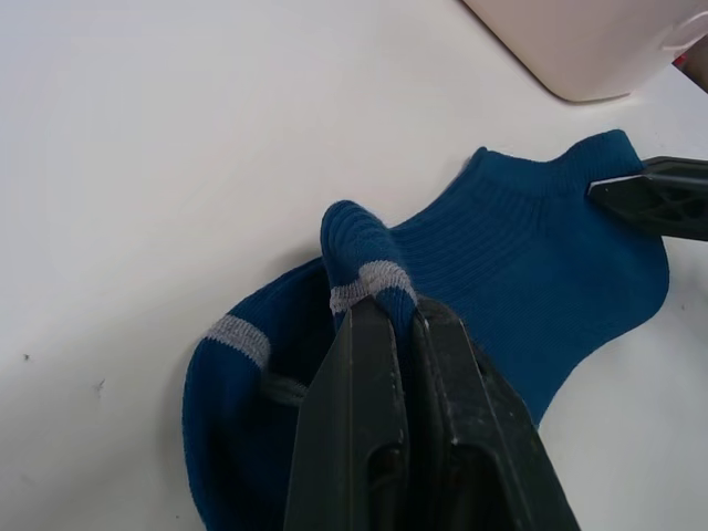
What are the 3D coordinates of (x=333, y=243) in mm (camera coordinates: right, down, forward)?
(-5, -5, 105)

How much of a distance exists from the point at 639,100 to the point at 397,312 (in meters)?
0.45

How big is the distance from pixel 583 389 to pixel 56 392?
6.92 inches

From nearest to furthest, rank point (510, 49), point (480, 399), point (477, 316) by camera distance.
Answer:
point (480, 399), point (477, 316), point (510, 49)

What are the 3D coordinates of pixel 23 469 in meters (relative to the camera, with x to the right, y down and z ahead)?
(-0.072, 0.045, 0.094)

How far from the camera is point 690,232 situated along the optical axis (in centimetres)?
18.3

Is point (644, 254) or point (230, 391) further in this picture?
point (644, 254)

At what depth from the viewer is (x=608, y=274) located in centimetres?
18.1

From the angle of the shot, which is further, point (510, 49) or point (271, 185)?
point (510, 49)

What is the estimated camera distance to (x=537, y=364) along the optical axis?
0.485 ft

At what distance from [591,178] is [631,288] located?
0.05m

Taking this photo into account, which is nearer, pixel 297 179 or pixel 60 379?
pixel 60 379

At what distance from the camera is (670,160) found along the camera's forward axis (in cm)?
18.3

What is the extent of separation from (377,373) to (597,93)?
1.166 feet

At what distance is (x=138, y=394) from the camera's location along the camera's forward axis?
0.11 m

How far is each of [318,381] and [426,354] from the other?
0.056 ft

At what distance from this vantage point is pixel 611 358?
187 mm

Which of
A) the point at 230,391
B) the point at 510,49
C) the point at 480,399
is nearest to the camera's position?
the point at 480,399

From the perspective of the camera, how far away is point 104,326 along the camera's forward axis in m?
0.12

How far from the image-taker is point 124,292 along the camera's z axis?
0.12 metres

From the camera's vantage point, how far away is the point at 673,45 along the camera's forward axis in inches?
12.72

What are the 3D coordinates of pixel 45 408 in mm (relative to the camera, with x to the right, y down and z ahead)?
(-73, 34, 101)

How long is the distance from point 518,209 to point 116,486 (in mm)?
166
